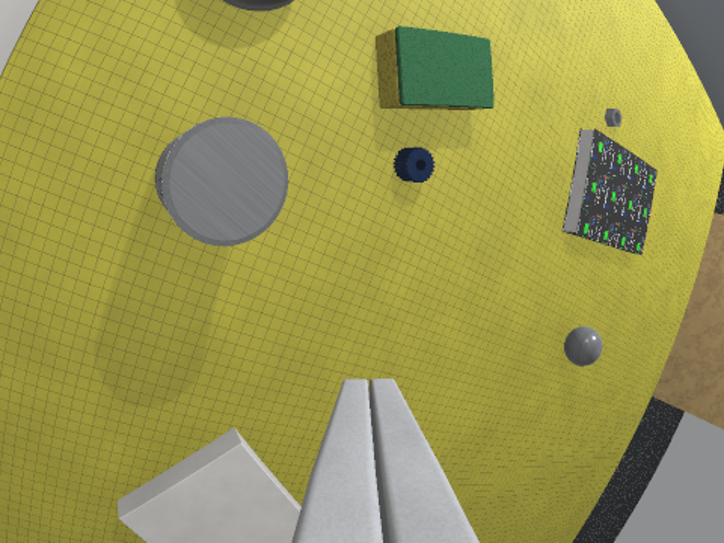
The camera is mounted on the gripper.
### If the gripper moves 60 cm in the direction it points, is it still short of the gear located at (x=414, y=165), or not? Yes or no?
no

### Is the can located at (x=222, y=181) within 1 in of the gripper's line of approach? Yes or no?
no

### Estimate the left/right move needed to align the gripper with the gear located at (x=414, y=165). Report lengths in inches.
2.4 in right

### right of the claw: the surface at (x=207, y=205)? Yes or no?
no

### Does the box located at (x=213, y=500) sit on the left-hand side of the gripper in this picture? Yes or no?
yes

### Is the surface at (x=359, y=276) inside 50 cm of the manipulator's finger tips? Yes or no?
yes

